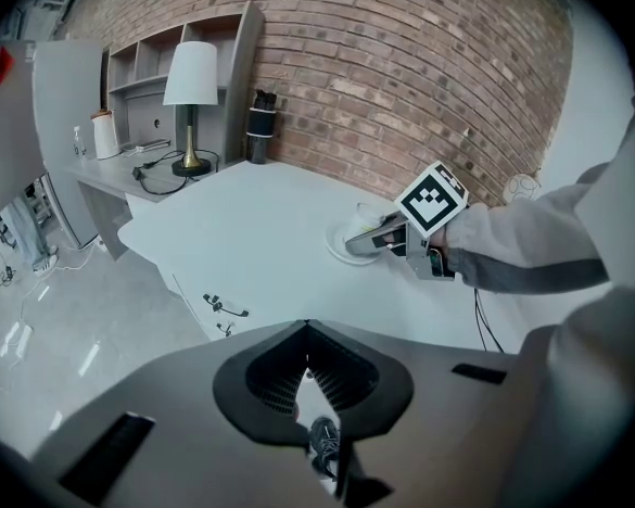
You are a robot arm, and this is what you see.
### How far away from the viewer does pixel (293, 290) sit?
21.8 cm

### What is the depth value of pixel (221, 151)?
46.8 cm

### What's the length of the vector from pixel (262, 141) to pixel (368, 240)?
49.1 cm

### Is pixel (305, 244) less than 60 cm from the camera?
Yes

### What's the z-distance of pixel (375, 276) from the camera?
28.4 cm

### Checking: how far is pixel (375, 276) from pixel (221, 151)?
63.1 cm

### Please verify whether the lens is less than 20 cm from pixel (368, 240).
No

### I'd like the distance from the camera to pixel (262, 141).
46.2 cm

